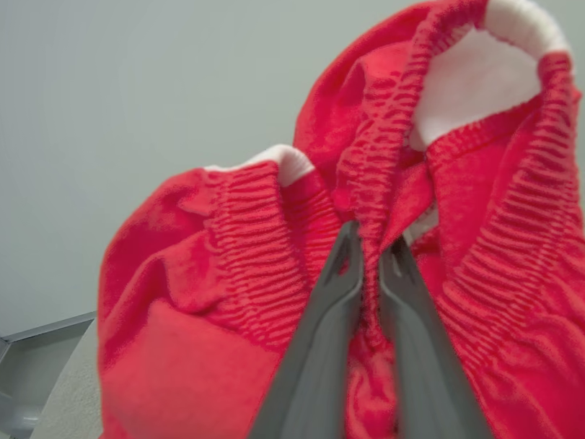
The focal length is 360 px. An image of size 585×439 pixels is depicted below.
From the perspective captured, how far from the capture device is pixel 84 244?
0.750 metres

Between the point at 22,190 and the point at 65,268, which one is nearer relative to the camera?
the point at 22,190

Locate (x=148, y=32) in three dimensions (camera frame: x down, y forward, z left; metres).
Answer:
(-0.250, 0.499, 0.190)

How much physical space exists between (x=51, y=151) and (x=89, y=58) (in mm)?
180

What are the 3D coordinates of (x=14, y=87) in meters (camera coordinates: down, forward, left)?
(-0.187, 0.552, 0.390)

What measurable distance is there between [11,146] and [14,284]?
35.0 centimetres

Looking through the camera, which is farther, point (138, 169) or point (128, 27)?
point (138, 169)

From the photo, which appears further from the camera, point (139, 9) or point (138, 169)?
point (138, 169)

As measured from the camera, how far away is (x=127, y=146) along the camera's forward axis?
61.0 centimetres

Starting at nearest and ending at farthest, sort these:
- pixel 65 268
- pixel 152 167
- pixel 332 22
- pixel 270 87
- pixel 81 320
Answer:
pixel 332 22, pixel 270 87, pixel 152 167, pixel 65 268, pixel 81 320

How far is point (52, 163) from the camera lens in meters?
0.634

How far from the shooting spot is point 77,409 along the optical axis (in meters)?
0.299

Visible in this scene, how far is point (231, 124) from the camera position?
580 millimetres

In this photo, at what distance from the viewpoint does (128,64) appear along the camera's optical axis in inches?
20.73

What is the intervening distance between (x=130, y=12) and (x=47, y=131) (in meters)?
0.238

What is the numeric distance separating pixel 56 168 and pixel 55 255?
8.47 inches

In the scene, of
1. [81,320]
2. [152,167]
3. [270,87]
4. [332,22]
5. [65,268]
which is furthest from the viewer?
[81,320]

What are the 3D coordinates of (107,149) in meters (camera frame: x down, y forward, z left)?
(-0.112, 0.616, 0.291)

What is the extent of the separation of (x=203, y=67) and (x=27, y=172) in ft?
1.167

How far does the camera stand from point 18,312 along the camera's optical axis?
885mm

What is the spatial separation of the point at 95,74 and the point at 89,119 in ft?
0.250

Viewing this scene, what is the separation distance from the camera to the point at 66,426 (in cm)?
29.2

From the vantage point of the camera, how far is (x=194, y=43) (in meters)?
0.505
